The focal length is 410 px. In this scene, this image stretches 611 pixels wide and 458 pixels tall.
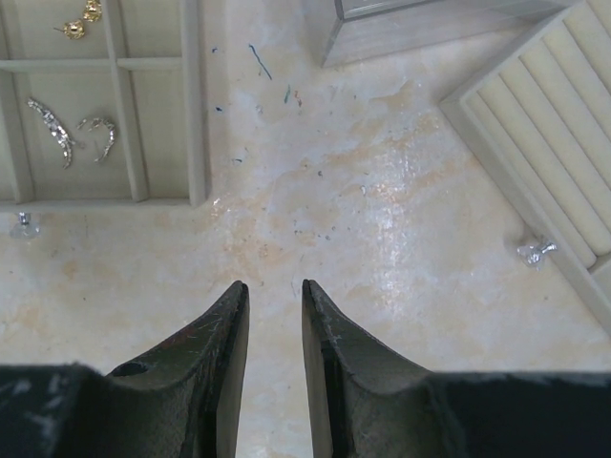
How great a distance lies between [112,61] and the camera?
9.16 inches

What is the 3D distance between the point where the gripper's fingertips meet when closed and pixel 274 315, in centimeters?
14.6

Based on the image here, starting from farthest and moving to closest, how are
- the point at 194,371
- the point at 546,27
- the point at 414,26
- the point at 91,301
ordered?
the point at 91,301, the point at 546,27, the point at 414,26, the point at 194,371

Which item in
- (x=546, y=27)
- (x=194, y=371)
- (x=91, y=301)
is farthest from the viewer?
(x=91, y=301)

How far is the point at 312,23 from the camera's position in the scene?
0.253 metres

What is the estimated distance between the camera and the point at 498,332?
0.299 meters

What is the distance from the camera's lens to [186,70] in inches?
9.03

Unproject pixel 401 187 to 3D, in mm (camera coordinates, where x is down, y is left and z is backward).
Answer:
(-27, -63, -275)

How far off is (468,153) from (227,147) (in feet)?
0.512

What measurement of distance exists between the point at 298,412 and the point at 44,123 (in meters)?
0.265

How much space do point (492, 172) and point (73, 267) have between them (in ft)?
0.940

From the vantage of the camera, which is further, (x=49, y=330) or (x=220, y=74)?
(x=49, y=330)

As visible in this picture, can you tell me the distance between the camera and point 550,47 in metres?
0.245

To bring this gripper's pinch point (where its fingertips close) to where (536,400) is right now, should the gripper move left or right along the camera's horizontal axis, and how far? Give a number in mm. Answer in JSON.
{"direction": "right", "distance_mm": 29}

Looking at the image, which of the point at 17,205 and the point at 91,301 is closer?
the point at 17,205

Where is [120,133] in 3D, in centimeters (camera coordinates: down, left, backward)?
(-6.1, 11.8, -25.7)

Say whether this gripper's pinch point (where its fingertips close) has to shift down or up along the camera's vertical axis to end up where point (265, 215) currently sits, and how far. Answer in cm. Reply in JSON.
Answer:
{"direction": "up", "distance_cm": 3.1}

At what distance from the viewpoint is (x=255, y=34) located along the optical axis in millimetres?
252

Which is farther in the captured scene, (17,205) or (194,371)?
(17,205)

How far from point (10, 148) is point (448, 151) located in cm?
27.5

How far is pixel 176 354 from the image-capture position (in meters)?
0.080

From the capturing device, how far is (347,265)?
0.932 feet

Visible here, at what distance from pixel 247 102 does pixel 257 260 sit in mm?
103

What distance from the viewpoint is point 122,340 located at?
288mm

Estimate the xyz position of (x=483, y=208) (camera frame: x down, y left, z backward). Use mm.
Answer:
(-14, -118, -280)

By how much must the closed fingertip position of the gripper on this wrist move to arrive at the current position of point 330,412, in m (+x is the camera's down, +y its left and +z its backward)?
(0.013, -0.016, 0.071)

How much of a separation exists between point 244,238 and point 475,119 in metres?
0.159
